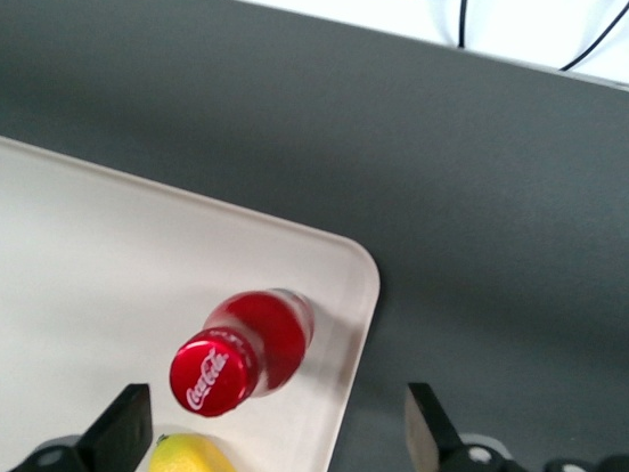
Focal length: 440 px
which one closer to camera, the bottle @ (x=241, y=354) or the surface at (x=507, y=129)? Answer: the bottle @ (x=241, y=354)
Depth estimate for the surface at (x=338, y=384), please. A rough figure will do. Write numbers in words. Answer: three hundred eighteen millimetres
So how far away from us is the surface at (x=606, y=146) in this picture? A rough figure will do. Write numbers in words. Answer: three hundred thirty-three millimetres
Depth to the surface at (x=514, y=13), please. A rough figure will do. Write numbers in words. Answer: three hundred fifty-four millimetres
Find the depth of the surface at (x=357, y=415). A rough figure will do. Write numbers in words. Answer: three hundred sixteen millimetres
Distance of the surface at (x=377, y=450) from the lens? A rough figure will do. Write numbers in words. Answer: three hundred thirteen millimetres
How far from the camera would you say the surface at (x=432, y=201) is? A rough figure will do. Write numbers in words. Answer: three hundred thirty-two millimetres
